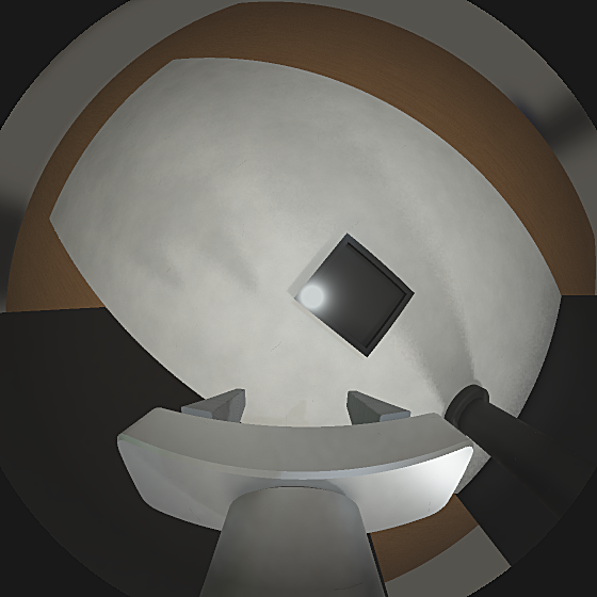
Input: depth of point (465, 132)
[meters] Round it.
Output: Approximately 1.02m
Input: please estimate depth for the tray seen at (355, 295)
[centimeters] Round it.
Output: Approximately 23cm
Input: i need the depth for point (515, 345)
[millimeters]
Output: Approximately 233mm
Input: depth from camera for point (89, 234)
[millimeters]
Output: Approximately 238mm
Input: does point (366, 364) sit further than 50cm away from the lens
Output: Nope
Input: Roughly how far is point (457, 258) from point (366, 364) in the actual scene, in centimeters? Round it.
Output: Approximately 19cm
